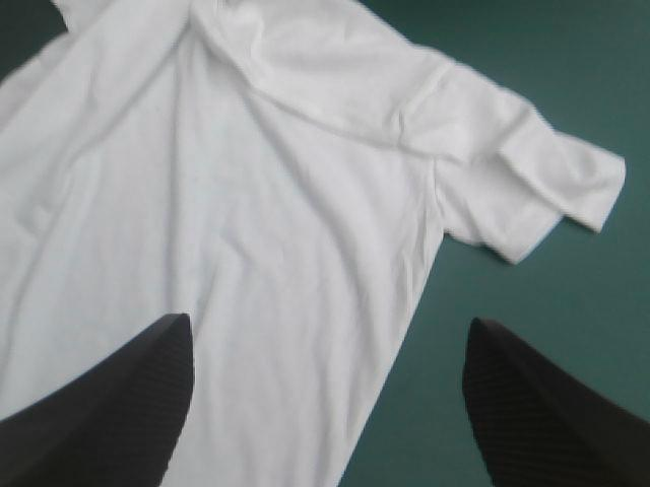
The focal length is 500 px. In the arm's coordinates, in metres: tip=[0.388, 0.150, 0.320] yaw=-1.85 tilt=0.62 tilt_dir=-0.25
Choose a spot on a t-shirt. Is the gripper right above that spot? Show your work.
T-shirt: pixel (258, 167)
Where the gripper would land: (328, 352)
Offset right in the image: about -0.055 m
Offset up in the image: about 0.132 m
Image right, in the arm's axes = (cos(yaw), sin(yaw)) = (cos(-1.85), sin(-1.85)) = (-0.276, -0.961)
Image up, in the arm's axes = (-sin(yaw), cos(yaw)) = (0.961, -0.276)
Move = offset right * image right + offset up * image up = -0.055 * (-0.276, -0.961) + 0.132 * (0.961, -0.276) = (0.142, 0.016) m
Target = tip + move = (0.388, 0.150) + (0.142, 0.016) = (0.530, 0.166) m
Length of the move = sqrt(0.142^2 + 0.016^2) = 0.143 m
Lined up (within 0.02 m)? 0.143 >= 0.02, so no
